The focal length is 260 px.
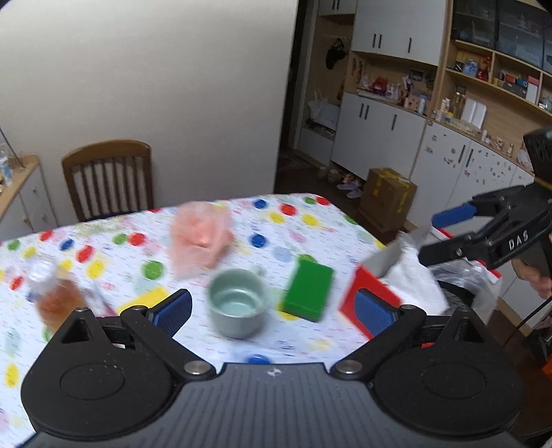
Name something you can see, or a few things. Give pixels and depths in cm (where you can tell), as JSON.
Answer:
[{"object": "white cloth", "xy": [414, 283], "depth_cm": 36.7}, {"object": "green cup", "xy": [238, 303], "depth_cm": 38.6}, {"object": "clear plastic bag", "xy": [476, 279]}, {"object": "box", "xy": [373, 289]}, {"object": "bench", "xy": [293, 220], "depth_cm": 62.5}]

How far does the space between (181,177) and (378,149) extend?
1.747 meters

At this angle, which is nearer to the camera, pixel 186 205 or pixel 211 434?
pixel 211 434

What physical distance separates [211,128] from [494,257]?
125.3cm

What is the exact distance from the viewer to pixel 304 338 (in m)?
0.365

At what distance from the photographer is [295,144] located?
126.67 inches

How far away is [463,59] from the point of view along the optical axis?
1.307 metres

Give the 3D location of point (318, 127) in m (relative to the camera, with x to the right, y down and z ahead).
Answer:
(0.538, -1.215, 2.889)

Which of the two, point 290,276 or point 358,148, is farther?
point 358,148

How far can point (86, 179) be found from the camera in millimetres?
958

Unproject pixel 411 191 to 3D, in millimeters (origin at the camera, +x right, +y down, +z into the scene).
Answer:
(1108, -308, 1849)

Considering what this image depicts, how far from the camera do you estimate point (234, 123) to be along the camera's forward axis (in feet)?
4.008

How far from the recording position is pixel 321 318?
39.8cm

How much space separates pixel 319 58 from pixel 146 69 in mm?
2487

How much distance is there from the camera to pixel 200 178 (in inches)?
51.21

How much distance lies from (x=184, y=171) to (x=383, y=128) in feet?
5.739

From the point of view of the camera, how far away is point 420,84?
185.4cm

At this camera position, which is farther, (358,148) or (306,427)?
(358,148)
